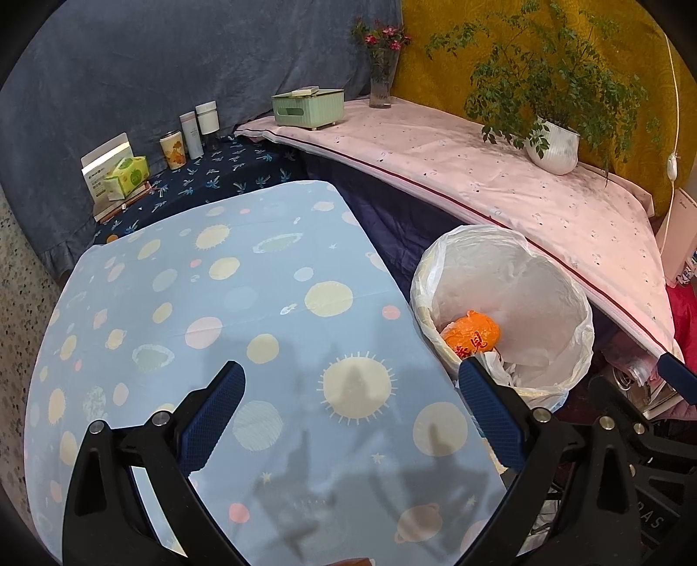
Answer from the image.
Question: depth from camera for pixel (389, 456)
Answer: approx. 18.2 centimetres

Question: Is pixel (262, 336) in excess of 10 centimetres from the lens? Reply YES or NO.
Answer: YES

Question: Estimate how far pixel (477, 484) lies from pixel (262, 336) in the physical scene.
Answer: approx. 25.1 centimetres

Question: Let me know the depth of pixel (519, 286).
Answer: approx. 36.6 centimetres

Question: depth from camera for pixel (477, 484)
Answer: approx. 15.5 centimetres

